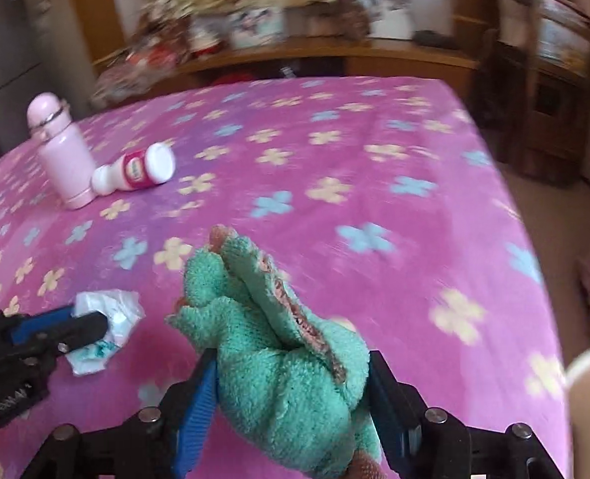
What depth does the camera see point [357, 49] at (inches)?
About 42.2 inches.
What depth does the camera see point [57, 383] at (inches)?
About 6.8 inches.
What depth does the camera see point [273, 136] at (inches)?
About 15.6 inches.
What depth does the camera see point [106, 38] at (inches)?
About 51.9 inches.
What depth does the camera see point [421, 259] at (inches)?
About 8.8 inches.
